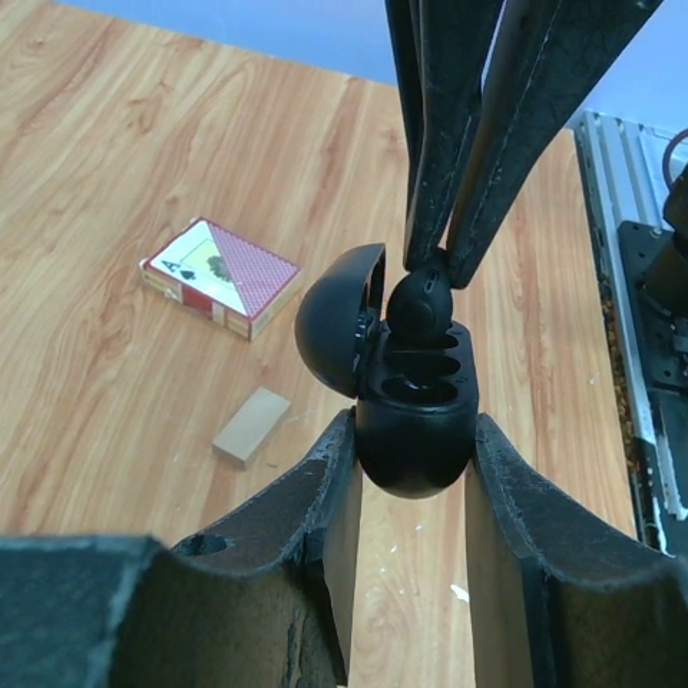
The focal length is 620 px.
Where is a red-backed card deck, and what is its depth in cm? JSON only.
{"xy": [215, 273], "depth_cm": 43.8}
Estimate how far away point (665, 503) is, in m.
0.429
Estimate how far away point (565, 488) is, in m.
0.418
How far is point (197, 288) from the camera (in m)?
0.425
